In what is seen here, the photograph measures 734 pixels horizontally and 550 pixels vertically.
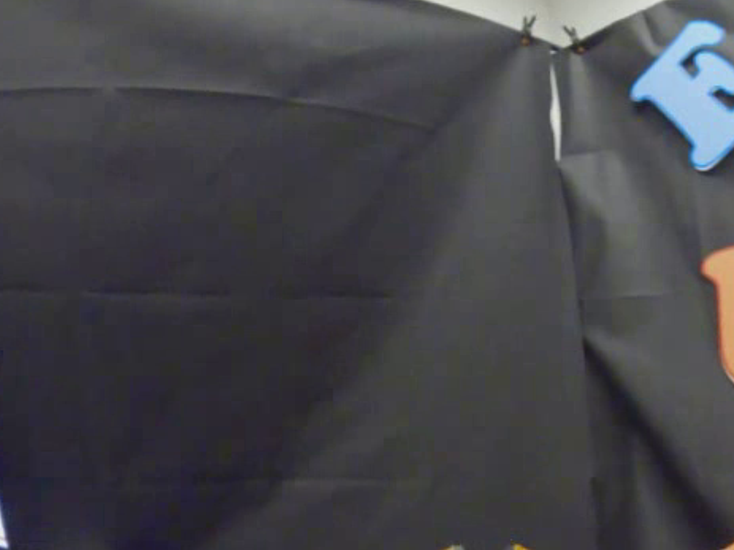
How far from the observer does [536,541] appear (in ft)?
2.76

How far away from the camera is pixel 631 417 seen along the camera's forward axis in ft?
2.94

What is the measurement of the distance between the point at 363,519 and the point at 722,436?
26.23 inches

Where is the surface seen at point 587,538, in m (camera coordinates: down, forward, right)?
(0.637, 0.863, 0.432)

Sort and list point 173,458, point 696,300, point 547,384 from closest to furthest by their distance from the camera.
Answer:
1. point 173,458
2. point 696,300
3. point 547,384

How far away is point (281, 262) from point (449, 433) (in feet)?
1.49

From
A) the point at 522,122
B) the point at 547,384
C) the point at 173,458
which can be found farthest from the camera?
the point at 522,122

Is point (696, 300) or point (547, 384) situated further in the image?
point (547, 384)

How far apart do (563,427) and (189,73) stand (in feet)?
3.53

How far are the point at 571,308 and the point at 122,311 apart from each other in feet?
2.87

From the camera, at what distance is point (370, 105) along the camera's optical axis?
0.96 metres

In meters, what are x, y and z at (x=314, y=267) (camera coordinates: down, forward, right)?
(-0.016, 0.865, -0.090)

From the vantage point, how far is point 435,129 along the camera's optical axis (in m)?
1.01

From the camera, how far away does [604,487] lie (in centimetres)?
89.8

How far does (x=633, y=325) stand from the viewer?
93.7cm

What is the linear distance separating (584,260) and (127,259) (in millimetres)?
904

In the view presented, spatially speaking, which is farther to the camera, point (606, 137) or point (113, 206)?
point (606, 137)

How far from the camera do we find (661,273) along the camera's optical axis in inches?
35.57

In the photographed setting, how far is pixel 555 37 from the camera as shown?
1.26 m

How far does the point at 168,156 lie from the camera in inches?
31.71

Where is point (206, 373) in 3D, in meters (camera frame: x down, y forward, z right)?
(0.170, 0.777, -0.263)

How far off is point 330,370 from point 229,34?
0.76 m

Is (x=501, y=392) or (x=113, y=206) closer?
(x=113, y=206)
